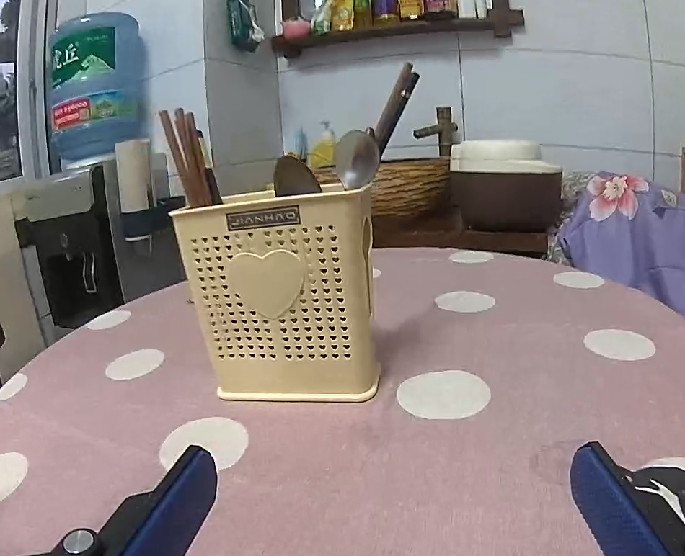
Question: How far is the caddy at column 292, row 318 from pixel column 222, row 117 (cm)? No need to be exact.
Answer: 98 centimeters

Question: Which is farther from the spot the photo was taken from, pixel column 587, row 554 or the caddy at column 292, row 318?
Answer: The caddy at column 292, row 318

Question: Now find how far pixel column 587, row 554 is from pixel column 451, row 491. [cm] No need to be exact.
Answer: 8 centimeters

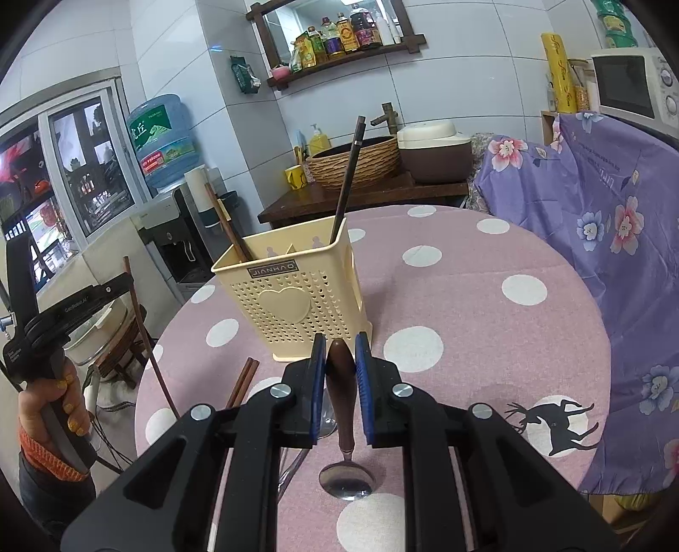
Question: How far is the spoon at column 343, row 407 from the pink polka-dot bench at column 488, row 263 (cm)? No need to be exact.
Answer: 36 centimeters

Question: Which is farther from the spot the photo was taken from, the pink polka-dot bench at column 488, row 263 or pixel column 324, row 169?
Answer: Pixel column 324, row 169

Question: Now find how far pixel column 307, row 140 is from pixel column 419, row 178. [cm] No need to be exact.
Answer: 73 centimeters

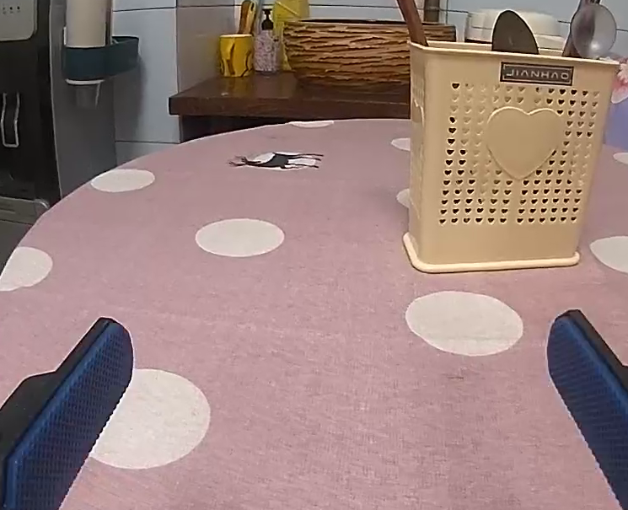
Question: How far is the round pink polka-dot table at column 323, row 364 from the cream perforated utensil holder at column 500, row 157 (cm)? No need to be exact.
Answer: 17 centimeters

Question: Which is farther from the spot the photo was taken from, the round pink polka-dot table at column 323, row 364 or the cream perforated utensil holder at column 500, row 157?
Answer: The cream perforated utensil holder

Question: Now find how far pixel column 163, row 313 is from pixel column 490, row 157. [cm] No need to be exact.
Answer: 23 centimeters

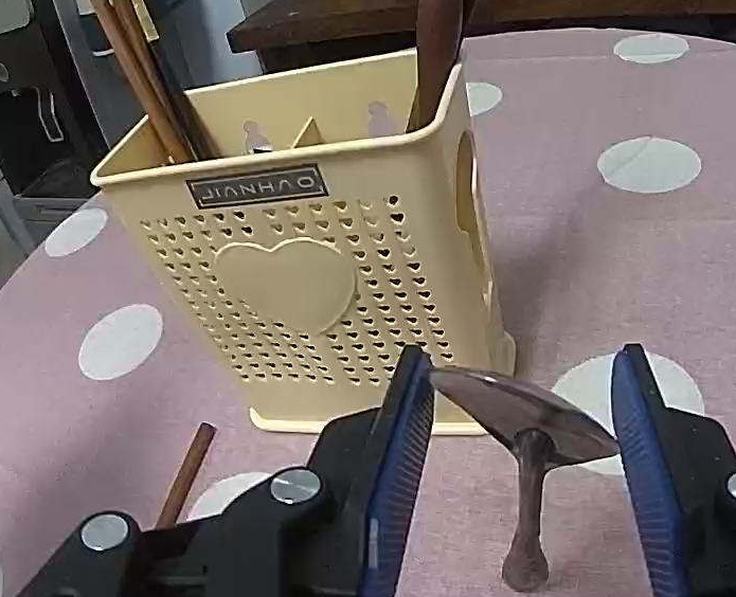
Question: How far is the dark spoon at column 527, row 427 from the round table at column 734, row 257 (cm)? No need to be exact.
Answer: 25 centimeters

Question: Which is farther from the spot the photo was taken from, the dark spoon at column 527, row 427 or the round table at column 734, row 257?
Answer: The round table

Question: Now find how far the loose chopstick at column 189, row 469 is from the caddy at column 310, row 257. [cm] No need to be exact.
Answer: 15 centimeters

